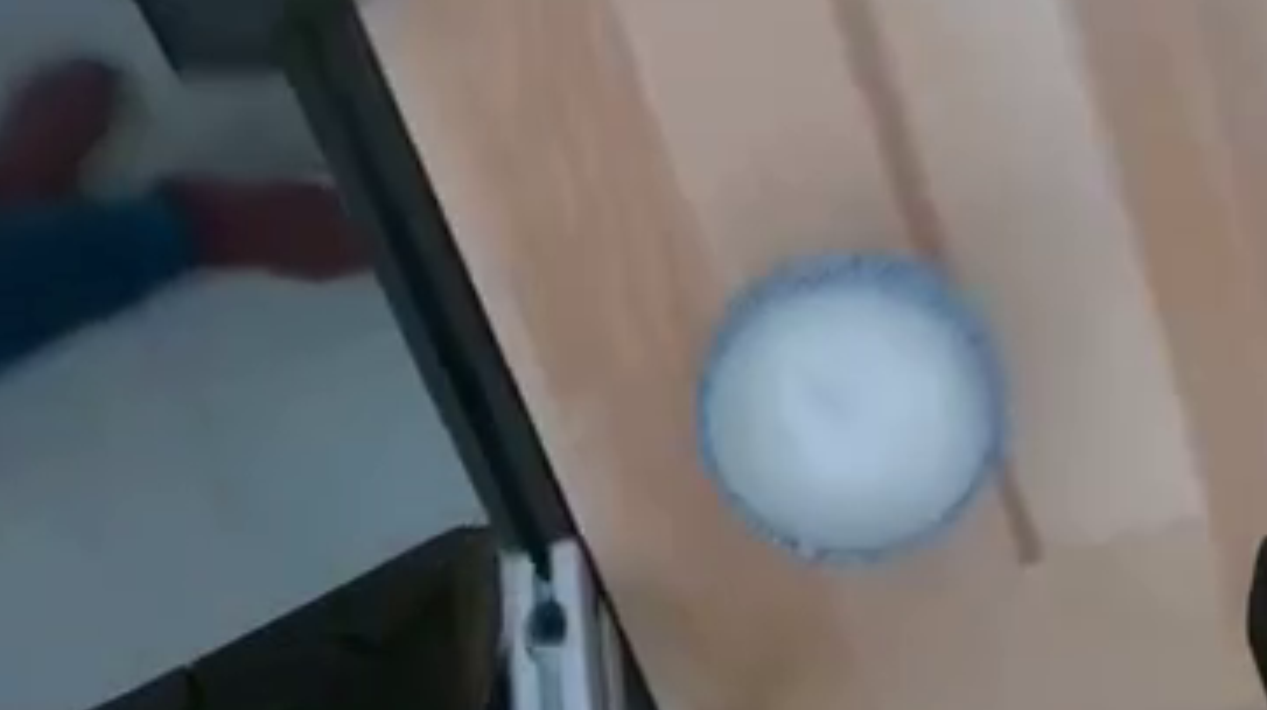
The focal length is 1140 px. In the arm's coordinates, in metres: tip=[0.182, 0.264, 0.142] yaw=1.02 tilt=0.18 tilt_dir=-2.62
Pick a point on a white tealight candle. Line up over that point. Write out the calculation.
White tealight candle: pixel (848, 400)
Spot straight below the gripper: (928, 320)
Error right in the picture ≈ -0.016 m
Error up in the picture ≈ -0.017 m
Picture right, in the arm's axes = (cos(yaw), sin(yaw)) = (cos(1.02), sin(1.02)) = (0.523, 0.852)
Picture up, in the arm's axes = (-sin(yaw), cos(yaw)) = (-0.852, 0.523)
Move = error right × picture right + error up × picture up = -0.016 × (0.523, 0.852) + (-0.017) × (-0.852, 0.523) = (0.006, -0.023) m
Goal = tip + move = (0.182, 0.264) + (0.006, -0.023) = (0.188, 0.241) m
Distance to move = √(0.006² + (-0.023)²) = 0.024 m
Lined up to begin with (within 0.02 m)? 0.024 ≥ 0.02, so no
